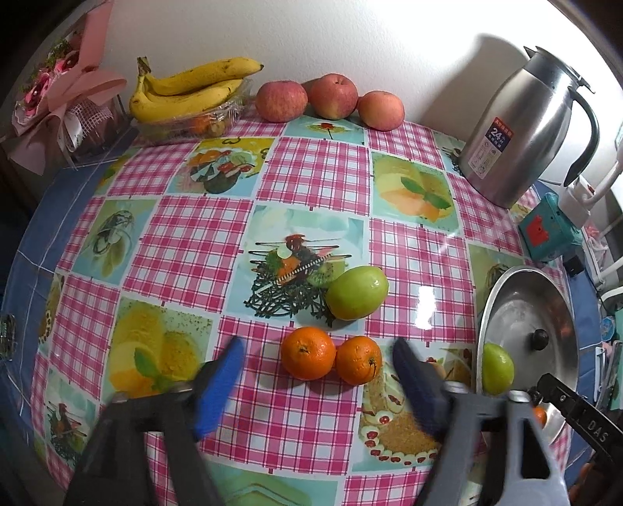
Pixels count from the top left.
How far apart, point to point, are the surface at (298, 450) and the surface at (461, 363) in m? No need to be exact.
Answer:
Roughly 0.17 m
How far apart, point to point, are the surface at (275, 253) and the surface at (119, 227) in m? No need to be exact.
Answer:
Roughly 0.21 m
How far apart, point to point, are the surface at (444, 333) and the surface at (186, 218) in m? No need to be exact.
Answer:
Roughly 0.29 m
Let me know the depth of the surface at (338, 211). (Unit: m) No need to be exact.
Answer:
Roughly 0.25 m
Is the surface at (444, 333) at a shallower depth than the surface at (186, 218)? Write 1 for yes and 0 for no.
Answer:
1
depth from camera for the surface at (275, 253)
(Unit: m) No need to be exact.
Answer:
Roughly 0.22 m
